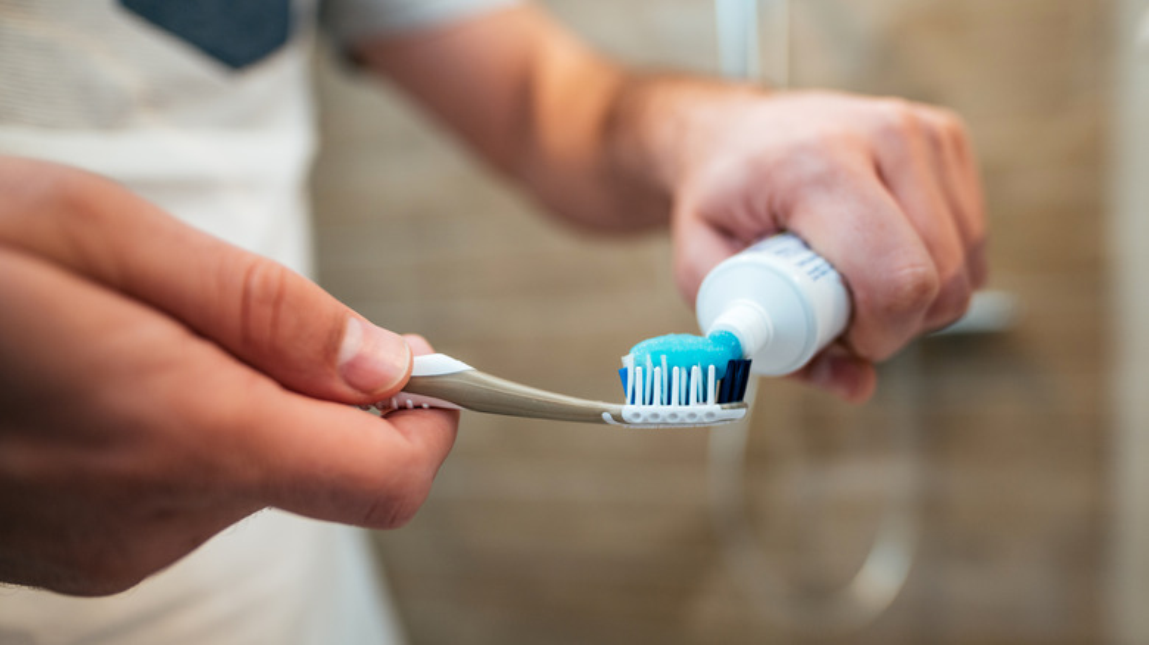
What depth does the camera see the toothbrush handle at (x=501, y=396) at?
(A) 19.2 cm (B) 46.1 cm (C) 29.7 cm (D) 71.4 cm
(A) 19.2 cm
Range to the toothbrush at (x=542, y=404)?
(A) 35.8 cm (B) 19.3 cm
(B) 19.3 cm
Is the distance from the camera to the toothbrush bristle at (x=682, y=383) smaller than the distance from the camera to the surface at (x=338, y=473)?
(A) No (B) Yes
(A) No
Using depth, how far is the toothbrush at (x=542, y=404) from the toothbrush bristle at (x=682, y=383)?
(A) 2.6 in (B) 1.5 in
(B) 1.5 in
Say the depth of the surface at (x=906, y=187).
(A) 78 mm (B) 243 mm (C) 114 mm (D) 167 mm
(B) 243 mm
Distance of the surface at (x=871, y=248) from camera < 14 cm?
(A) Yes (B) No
(B) No
